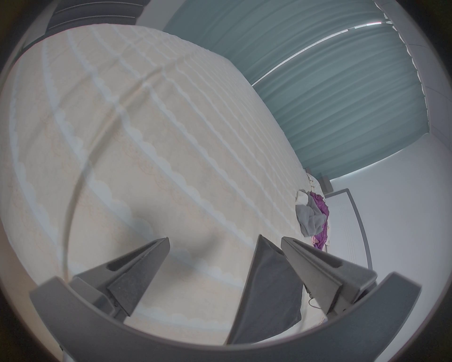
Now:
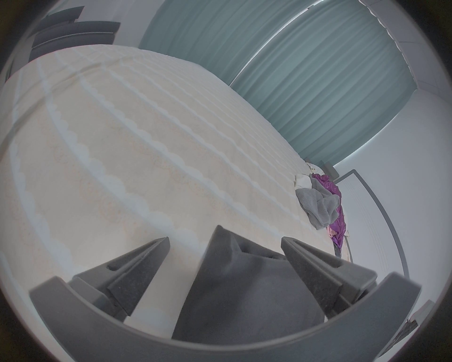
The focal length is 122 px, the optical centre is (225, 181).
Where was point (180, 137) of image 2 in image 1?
[241, 173]
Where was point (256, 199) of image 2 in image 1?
[274, 215]
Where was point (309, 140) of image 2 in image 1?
[314, 152]
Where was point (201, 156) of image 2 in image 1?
[251, 188]
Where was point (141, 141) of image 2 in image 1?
[224, 180]
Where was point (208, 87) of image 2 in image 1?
[243, 98]
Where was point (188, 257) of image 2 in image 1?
[250, 250]
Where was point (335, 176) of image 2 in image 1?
[329, 190]
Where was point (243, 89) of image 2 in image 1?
[265, 92]
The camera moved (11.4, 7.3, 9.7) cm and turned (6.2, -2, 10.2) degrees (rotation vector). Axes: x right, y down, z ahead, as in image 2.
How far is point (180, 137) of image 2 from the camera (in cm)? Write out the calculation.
Match in image 1: (241, 173)
Lens distortion: small
Corrected for the turn = (241, 173) rotated by (-6.2, 2, -10.2) degrees = (245, 183)
Shift in x = 245 - 180 = 65 px
Pixels from centre = 245 - 225 = 20 px
Depth = (focal length * move right - pixels from centre * move ahead) / shift = (122 * 11.4 - 20 * 9.7) / 65 = (1390.8 - 194) / 65 = 1196.8 / 65 = 18.4 cm
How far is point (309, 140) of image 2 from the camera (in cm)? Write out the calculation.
Match in image 1: (314, 152)
Lens distortion: too large to triangulate
Depth by eye: about 130.3 cm
